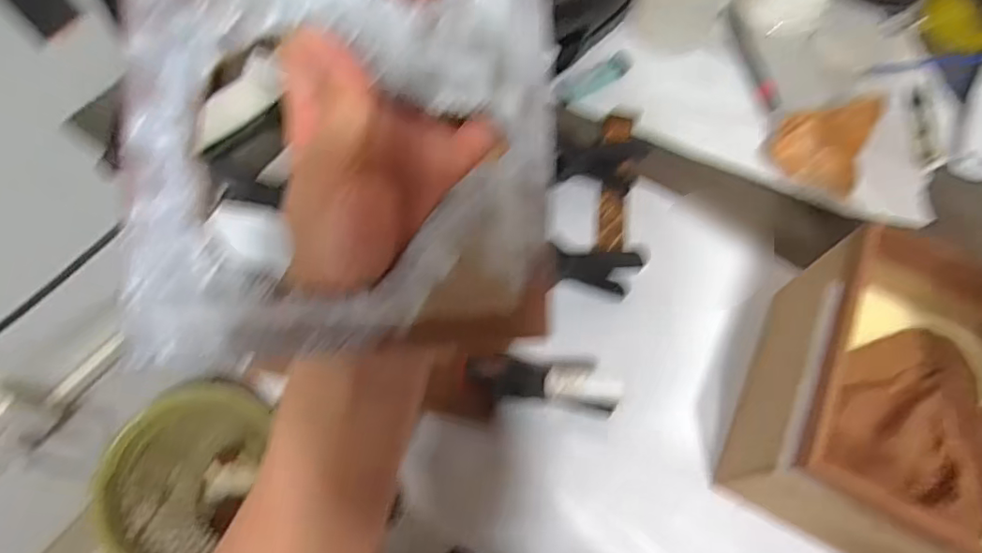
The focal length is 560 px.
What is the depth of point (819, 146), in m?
0.474
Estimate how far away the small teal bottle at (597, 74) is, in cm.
55.1
